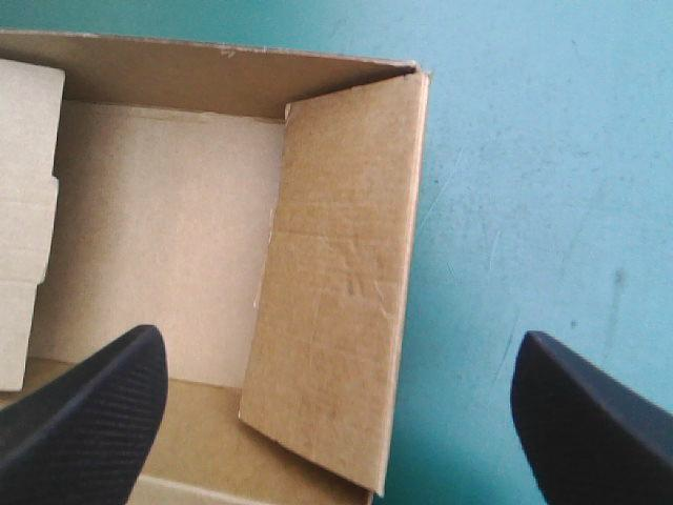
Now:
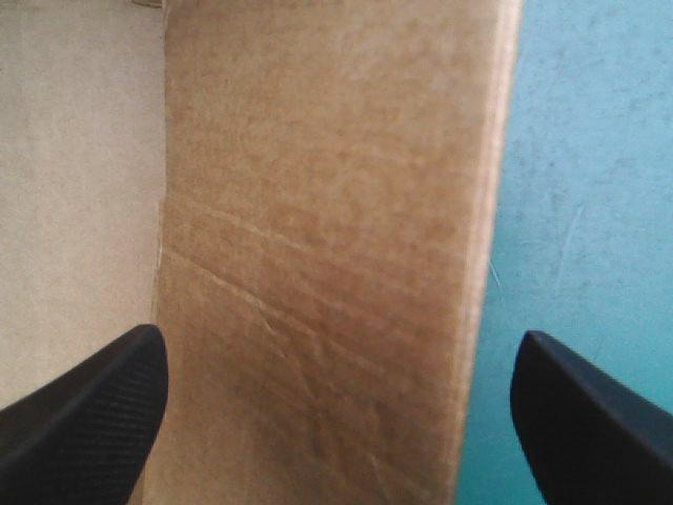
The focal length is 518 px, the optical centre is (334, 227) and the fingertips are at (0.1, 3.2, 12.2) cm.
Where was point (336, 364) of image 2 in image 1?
[360, 249]
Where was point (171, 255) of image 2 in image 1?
[277, 233]
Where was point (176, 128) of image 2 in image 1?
[287, 169]
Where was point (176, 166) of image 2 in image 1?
[285, 188]
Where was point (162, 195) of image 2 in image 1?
[275, 205]
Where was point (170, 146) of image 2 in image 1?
[283, 179]
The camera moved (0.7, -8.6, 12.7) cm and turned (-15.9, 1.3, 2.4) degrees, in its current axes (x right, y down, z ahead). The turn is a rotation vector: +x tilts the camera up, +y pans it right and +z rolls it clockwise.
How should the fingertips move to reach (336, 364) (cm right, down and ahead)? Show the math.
Same point in image 1: (360, 249)
Lens distortion: small
With the camera's turn undone = (360, 249) rotated by (15.9, -1.3, -2.4) degrees = (347, 102)
Parallax in y = 102 - 364 = -262 px
Pixels from centre = 102 - 227 = -125 px
Depth = (focal length · move down - pixels from centre · move ahead) / parallax = (518 · (-8.6) - (-125) · 12.7) / (-262) = (-4454.8 - (-1587.5)) / (-262) = -2867.3 / (-262) = 10.9 cm
Right of the camera = (x - centre x) · depth / focal length = (336 - 334) · 10.9 / 518 = 0.0 cm
Down from the camera = (y - centre y) · depth / focal length = (364 - 227) · 10.9 / 518 = 2.9 cm
Offset = (right, down, depth) - fingertips = (0.0, 2.9, 10.9) - (0.1, 3.2, 12.2) = (-0.1, -0.3, -1.3) cm
Would closing now pinch that exact spot? yes
